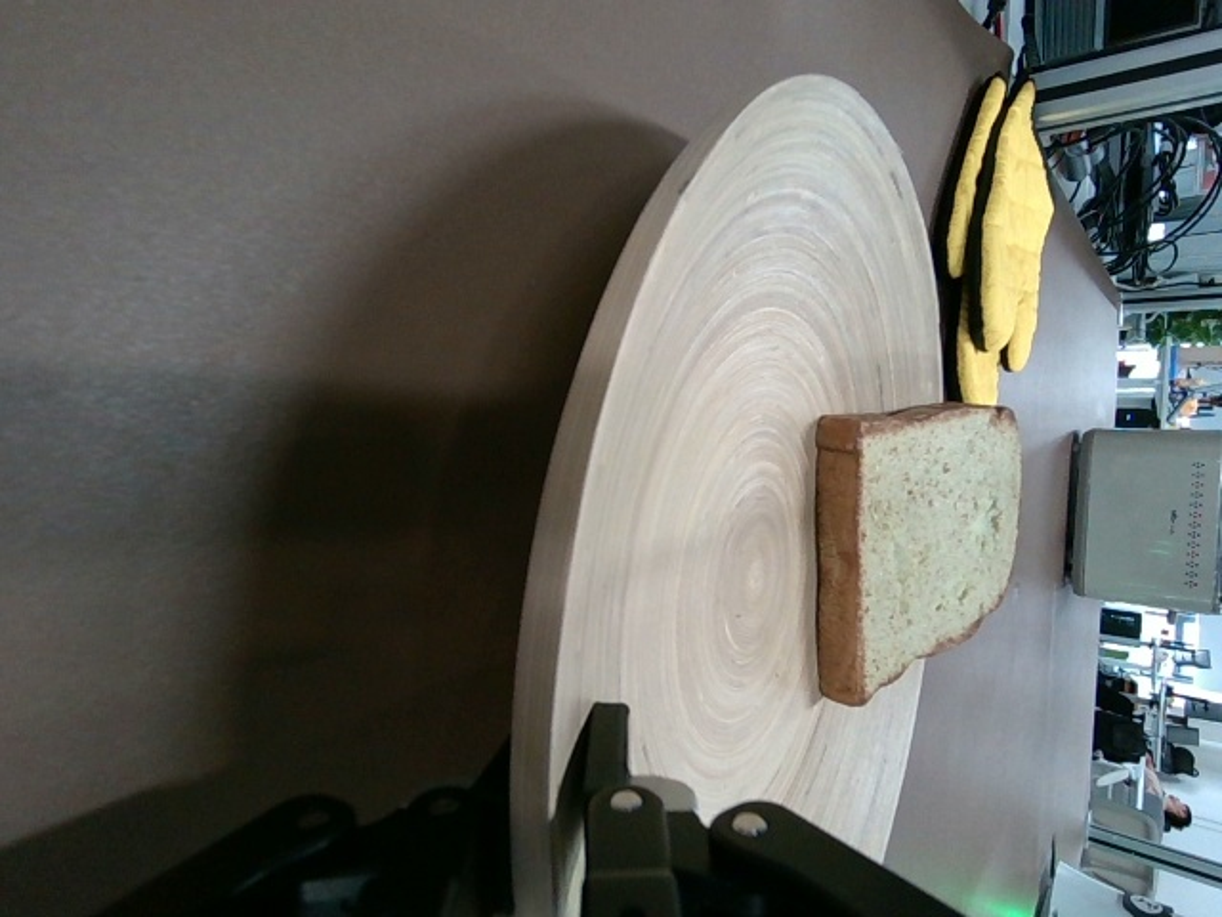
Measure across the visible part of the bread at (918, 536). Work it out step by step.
Physical span ≈ 10.7 cm
Opposite edges: (918, 407), (918, 658)
Apparent span = 658 − 407 = 251 px
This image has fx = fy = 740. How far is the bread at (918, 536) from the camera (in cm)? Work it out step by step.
Depth = focal length × physical span ÷ apparent span = 740 × 10.7 ÷ 251 = 31.5 cm
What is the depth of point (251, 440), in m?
0.133
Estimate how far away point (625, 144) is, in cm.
21.3
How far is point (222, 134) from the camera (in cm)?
12.5
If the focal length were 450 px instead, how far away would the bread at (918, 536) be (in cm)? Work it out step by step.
Depth = focal length × physical span ÷ apparent span = 450 × 10.7 ÷ 251 = 19.2 cm
